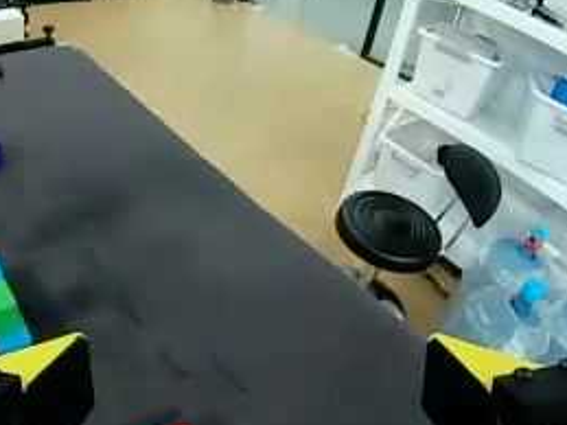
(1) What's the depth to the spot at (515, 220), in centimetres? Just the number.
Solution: 155.6
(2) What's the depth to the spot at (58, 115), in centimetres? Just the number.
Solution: 62.3
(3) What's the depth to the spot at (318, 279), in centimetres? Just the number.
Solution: 48.7
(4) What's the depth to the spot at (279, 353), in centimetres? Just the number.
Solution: 40.3
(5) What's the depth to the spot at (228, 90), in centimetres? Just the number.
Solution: 250.9
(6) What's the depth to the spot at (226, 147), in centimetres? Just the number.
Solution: 206.3
